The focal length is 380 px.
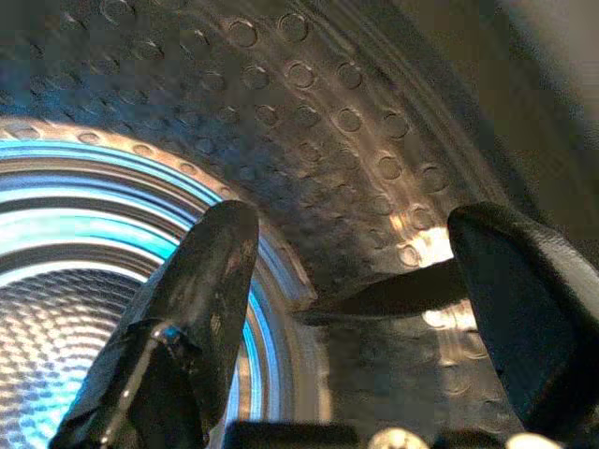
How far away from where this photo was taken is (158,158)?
44.8 centimetres

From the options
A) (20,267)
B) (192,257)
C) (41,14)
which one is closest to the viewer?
(192,257)

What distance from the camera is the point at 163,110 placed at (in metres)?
0.387

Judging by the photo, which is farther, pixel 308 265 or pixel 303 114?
pixel 308 265

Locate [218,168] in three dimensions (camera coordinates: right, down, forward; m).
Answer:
(-0.095, -0.060, 0.443)

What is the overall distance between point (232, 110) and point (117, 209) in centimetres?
21.7

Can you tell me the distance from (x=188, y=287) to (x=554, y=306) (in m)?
0.059

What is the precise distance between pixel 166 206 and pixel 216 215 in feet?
1.379

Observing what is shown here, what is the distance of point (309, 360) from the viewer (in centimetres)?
48.3

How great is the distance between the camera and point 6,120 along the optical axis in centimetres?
38.8

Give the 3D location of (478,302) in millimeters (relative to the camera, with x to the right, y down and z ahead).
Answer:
(41, 19, 86)

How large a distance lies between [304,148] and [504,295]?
294 millimetres

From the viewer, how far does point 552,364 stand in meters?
0.062

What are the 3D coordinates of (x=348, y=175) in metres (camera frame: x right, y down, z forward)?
(0.045, -0.042, 0.352)

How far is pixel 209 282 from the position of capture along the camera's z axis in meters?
0.063

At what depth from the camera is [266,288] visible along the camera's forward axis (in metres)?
0.489

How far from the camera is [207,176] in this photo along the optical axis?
1.493 ft

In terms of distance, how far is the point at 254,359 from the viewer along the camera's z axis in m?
0.495

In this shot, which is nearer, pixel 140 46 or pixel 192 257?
pixel 192 257

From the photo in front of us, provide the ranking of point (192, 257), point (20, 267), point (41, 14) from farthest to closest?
point (20, 267) → point (41, 14) → point (192, 257)

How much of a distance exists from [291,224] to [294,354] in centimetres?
17.3

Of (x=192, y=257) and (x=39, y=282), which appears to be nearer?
(x=192, y=257)

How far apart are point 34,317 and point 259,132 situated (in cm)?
33.6
